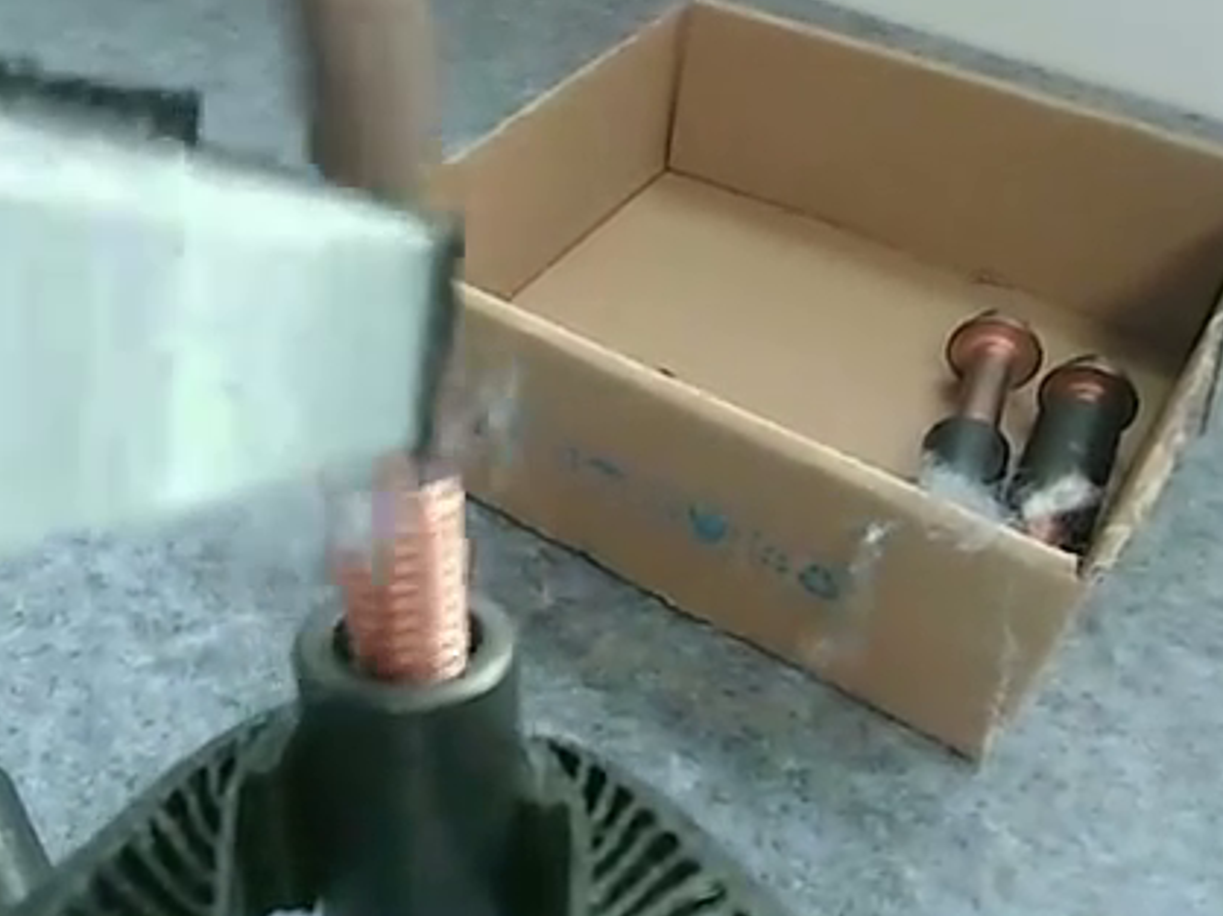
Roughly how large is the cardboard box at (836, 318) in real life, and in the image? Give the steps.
True size ≈ 15.8 cm
Opposite edges: (481, 141), (1164, 482)
Size in the image = sqrt((1164 - 481)^2 + (482 - 141)^2) = 763 px
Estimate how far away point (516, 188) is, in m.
0.31
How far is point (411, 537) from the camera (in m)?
0.10
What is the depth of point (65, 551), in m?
0.27
